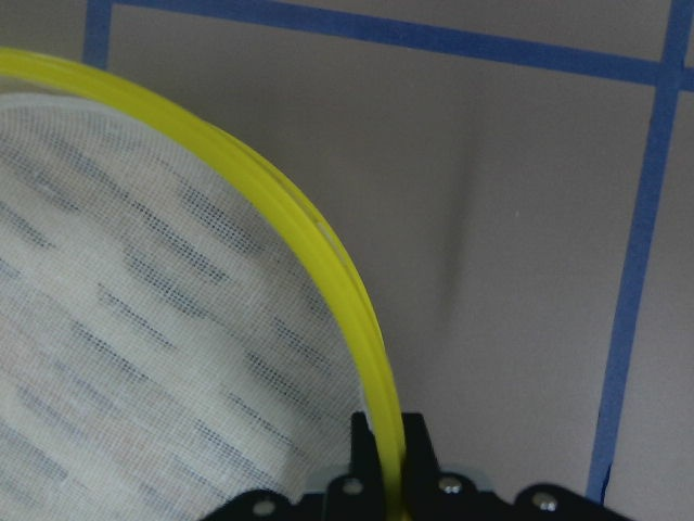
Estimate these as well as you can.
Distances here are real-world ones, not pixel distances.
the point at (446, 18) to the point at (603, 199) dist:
99 mm.
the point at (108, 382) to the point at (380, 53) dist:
158 mm.
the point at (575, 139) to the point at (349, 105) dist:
95 mm.
